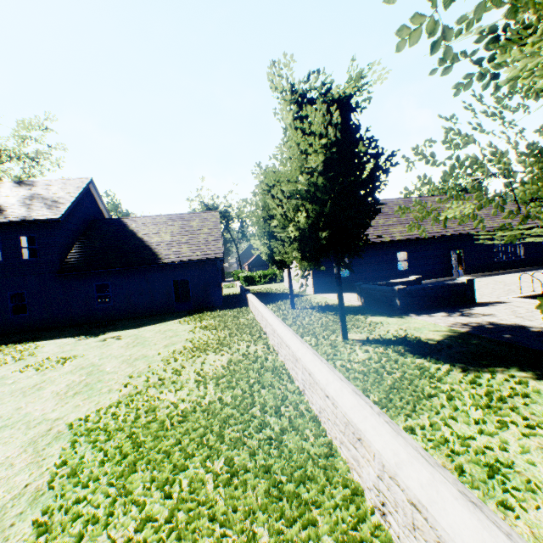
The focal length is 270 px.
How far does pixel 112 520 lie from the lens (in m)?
2.78

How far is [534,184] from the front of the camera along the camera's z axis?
5.91 feet

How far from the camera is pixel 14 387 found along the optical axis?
23.3 ft

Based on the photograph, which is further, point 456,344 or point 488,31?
point 456,344

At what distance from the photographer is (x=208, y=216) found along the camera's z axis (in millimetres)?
23422

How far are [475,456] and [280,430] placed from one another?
7.68ft

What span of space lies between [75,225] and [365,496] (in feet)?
78.4

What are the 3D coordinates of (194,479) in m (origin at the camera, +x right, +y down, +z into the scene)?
(-0.89, 2.43, 3.16)

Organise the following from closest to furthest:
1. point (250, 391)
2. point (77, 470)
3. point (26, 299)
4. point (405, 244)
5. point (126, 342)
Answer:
point (77, 470)
point (250, 391)
point (126, 342)
point (26, 299)
point (405, 244)

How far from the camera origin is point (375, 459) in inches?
96.6

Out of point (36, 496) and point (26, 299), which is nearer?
point (36, 496)

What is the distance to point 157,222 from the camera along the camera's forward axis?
73.8ft

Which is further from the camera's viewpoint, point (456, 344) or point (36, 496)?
point (456, 344)

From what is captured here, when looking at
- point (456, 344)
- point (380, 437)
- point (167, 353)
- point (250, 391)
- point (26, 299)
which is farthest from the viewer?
point (26, 299)

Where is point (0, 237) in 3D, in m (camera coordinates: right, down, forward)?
(-17.02, -2.16, 17.05)

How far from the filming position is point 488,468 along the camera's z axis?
291cm

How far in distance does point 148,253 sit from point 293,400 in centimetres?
1737

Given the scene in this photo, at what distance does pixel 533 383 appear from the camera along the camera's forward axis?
460 centimetres

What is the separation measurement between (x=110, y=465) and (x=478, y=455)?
15.0 ft

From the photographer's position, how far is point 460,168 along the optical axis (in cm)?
208

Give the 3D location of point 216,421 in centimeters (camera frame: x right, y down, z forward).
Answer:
(-88, 240, 436)

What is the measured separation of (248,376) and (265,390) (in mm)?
829

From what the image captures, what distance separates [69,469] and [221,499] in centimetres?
231
